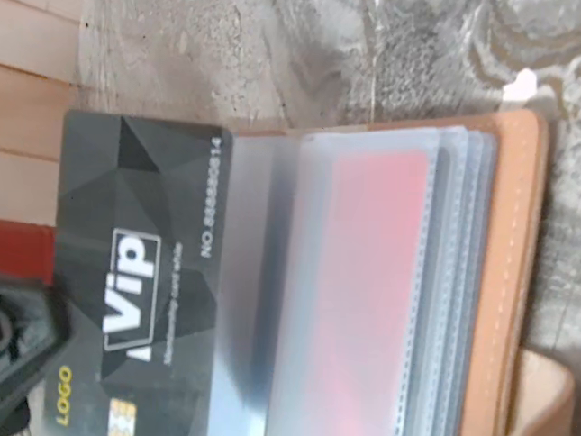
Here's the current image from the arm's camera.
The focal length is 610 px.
farther from camera: point (454, 391) than point (295, 214)? Reply YES or NO.
=> NO
Depth of point (259, 234) from the viewer? [m] Roughly is fine.
=> 0.18m
Tell which is farther away: point (570, 398) or point (204, 337).
=> point (204, 337)
